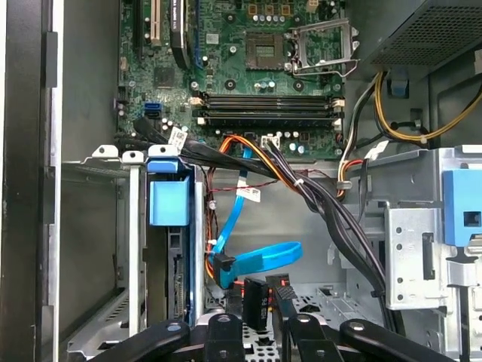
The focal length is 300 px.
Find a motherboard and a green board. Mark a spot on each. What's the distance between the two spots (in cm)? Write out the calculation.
Motherboard: pixel (206, 65), depth ≈ 32.4 cm
Green board: pixel (151, 78), depth ≈ 32.0 cm
Gap across the image ≈ 6.1 cm
Depth gap = 32.4 - 32.0 = 0.4 cm
Distance = √(gap across the image² + depth gap²) = √(6.1² + 0.4²) = 6.1 cm
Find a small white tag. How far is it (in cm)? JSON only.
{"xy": [251, 194], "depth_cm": 27.7}
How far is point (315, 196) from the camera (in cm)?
26.7
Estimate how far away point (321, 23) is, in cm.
31.3
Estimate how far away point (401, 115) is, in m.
0.34
